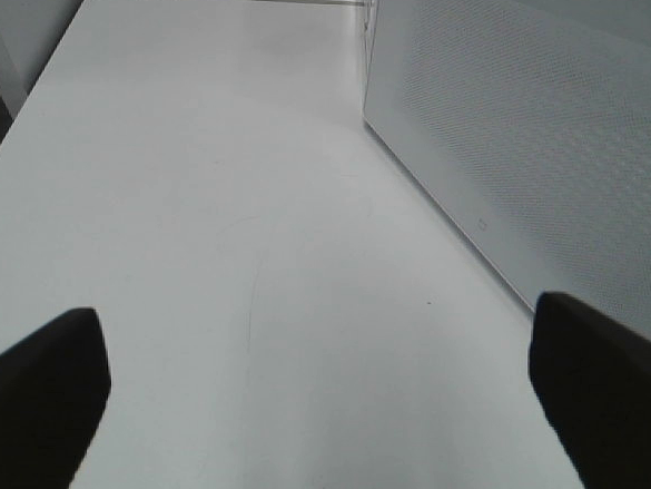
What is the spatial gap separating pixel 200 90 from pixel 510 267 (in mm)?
354

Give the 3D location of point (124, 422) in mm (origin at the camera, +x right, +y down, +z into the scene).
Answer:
(-128, 113, 354)

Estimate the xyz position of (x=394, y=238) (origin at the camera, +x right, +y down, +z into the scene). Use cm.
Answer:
(5.7, -0.5, 45.6)

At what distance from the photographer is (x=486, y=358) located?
39.4 cm

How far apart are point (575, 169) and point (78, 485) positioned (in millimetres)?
346

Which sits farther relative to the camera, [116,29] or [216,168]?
[116,29]

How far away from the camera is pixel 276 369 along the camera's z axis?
381 mm

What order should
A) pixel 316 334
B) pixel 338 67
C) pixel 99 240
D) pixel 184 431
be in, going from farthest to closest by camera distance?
pixel 338 67
pixel 99 240
pixel 316 334
pixel 184 431

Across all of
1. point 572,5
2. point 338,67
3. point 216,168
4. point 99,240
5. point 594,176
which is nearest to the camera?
point 572,5

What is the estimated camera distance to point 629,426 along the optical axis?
91 millimetres

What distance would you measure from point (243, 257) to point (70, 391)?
0.33 meters

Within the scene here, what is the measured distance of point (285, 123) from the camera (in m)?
0.54

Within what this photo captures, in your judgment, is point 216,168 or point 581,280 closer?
point 581,280

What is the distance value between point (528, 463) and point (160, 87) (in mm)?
474

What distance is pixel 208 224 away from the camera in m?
0.46

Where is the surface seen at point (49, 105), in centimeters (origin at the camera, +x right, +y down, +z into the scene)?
(-27.2, -13.8, 54.0)

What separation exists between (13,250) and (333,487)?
0.30 m

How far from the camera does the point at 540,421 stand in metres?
0.37

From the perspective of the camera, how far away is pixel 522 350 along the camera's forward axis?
1.310 feet

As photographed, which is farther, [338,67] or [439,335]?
[338,67]

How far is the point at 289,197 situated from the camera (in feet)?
1.57

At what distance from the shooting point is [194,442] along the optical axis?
0.35m

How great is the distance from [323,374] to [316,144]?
0.23m
